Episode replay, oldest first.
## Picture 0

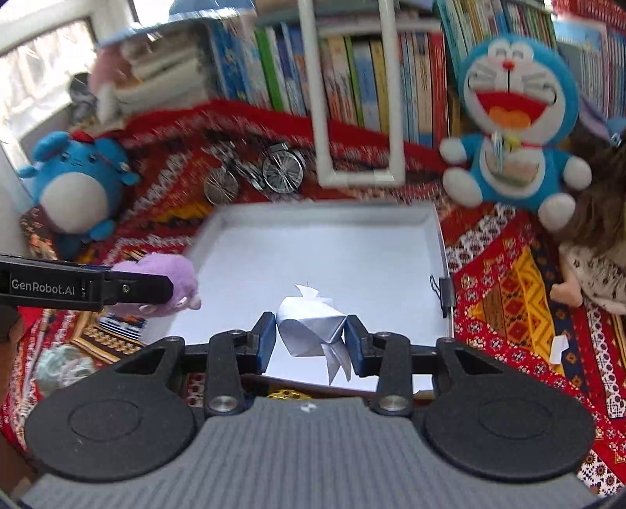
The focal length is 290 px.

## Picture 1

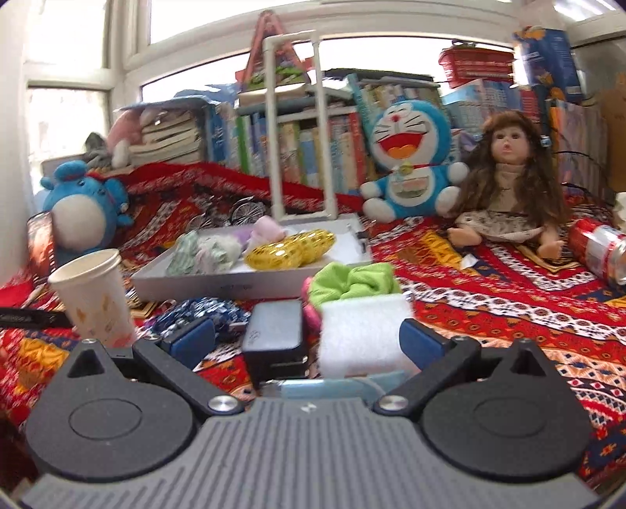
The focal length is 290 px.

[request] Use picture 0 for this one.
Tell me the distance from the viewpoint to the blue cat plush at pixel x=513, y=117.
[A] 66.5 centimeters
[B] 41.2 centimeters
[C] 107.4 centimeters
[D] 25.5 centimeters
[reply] D
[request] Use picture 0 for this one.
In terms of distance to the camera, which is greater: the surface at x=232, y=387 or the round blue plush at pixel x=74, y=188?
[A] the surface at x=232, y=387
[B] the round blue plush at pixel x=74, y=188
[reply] B
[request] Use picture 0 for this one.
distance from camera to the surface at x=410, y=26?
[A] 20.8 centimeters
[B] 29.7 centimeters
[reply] B
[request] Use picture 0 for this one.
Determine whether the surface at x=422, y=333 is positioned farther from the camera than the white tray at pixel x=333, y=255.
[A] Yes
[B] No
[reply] B
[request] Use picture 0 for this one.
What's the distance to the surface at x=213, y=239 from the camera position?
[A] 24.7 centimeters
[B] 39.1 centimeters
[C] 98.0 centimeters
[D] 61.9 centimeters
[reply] B
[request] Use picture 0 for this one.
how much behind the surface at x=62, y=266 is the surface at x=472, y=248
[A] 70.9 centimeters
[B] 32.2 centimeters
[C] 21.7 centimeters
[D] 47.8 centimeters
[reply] C
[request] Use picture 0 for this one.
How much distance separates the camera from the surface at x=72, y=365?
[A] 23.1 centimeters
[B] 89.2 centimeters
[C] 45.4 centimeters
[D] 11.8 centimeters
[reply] A
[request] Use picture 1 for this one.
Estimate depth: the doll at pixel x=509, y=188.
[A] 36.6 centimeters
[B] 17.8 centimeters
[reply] A
